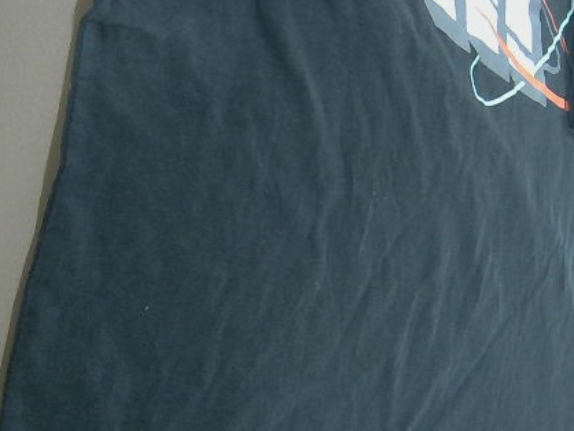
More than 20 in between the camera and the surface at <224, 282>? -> No
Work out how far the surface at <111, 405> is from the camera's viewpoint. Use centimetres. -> Approximately 27.6 cm
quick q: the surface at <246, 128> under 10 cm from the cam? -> No
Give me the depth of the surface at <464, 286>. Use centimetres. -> Approximately 43.5 cm
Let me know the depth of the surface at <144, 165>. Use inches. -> Approximately 11.2 in
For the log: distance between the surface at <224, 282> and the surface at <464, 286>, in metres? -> Approximately 0.197 m
